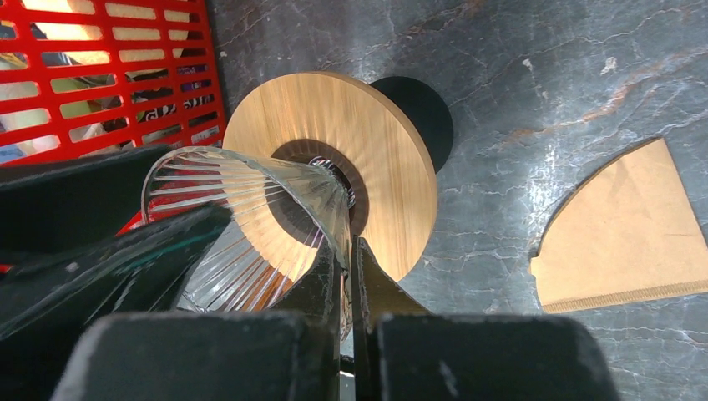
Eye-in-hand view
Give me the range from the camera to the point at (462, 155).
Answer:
11.3 inches
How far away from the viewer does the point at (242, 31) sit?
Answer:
12.8 inches
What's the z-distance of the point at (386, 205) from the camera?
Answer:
6.6 inches
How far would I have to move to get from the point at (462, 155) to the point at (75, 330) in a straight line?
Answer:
10.2 inches
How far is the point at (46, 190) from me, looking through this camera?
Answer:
5.1 inches
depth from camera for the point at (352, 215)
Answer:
6.8 inches
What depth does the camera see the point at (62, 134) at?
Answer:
8.4 inches
